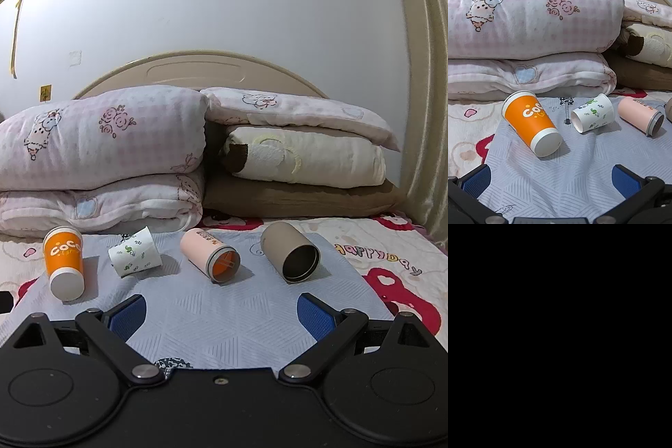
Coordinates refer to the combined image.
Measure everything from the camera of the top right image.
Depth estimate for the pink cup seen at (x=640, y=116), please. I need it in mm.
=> 425 mm
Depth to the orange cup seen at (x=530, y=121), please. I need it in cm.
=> 35.3 cm
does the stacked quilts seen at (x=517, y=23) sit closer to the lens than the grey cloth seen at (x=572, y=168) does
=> nope
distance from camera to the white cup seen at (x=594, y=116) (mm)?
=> 400 mm
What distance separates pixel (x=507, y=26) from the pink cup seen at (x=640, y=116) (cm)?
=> 40.3 cm
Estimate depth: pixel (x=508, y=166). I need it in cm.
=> 32.4 cm
